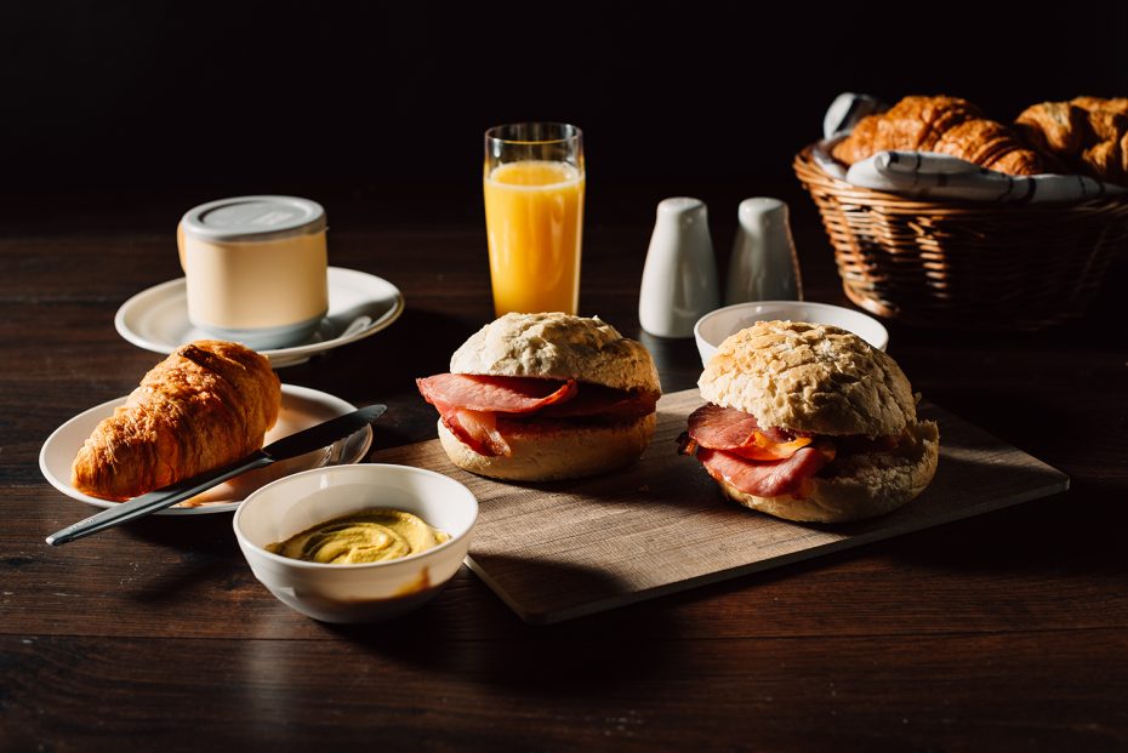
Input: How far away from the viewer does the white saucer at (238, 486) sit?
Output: 34 in
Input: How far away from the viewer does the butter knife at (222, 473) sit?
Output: 33 in
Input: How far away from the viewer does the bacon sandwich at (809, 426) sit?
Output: 32 in
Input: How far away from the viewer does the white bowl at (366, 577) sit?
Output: 29 in
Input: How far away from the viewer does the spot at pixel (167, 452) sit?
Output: 33 in
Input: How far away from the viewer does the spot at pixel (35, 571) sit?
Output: 32 in
